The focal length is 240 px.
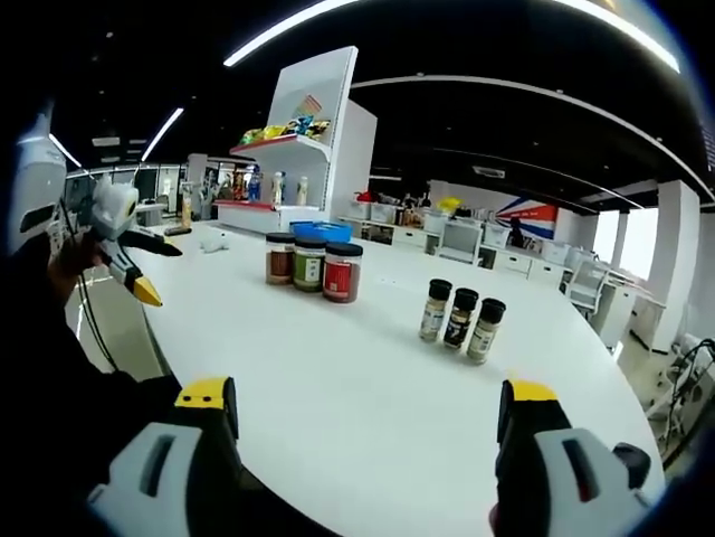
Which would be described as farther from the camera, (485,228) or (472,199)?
(472,199)

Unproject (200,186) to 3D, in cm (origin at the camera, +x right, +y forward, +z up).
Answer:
(-403.9, 432.4, 198.3)

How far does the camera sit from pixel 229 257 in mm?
720

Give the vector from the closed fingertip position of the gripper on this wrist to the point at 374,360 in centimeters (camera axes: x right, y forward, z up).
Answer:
(-0.3, 20.9, -8.3)

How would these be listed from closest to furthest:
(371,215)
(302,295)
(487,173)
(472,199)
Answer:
(302,295) < (371,215) < (487,173) < (472,199)

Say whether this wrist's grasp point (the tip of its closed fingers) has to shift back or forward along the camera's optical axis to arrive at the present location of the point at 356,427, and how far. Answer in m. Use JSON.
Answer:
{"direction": "forward", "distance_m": 0.085}

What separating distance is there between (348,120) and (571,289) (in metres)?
3.546

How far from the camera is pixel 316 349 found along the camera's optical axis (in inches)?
13.59

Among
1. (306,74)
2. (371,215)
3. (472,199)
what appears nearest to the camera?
(306,74)

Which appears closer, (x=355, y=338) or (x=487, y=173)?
(x=355, y=338)

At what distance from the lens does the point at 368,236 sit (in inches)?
149.03

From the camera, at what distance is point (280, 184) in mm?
1143

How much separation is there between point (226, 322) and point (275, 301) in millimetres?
132

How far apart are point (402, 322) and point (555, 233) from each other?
23.969ft

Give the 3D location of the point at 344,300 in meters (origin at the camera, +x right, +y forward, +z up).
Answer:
(-0.055, 0.522, -0.070)

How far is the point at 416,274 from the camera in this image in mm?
824

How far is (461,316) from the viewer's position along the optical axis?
0.357 m

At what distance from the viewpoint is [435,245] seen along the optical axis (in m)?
2.569

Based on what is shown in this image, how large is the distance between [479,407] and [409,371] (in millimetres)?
118

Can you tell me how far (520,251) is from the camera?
2.418 m

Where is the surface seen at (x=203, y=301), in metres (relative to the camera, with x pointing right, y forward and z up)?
(-0.353, 0.411, -0.069)

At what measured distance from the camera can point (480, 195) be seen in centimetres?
613.6

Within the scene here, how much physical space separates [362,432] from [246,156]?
1.712m

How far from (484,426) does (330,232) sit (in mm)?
992

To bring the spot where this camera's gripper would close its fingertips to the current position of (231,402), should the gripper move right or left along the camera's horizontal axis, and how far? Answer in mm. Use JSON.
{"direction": "left", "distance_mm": 73}

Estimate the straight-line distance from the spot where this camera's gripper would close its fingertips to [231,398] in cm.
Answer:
8.7
